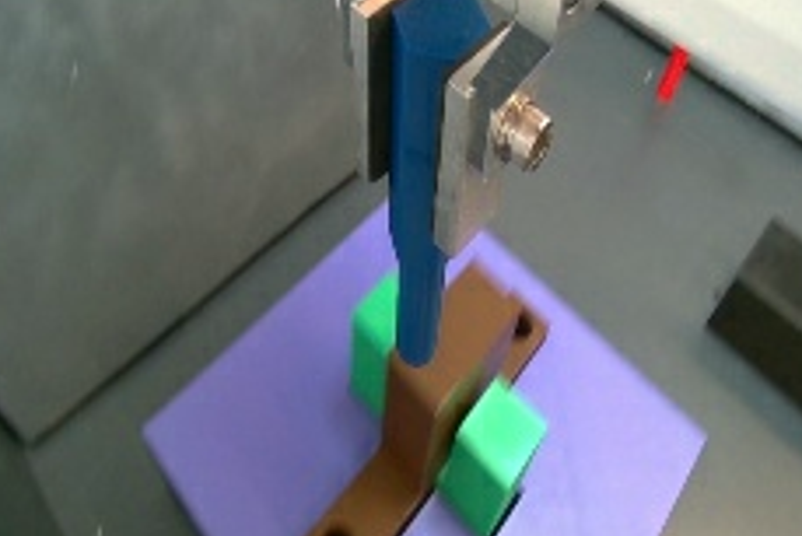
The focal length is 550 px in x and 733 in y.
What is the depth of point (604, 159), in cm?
51.3
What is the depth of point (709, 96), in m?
0.571
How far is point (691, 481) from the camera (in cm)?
36.6
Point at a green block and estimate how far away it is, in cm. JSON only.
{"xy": [495, 446], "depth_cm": 24.9}
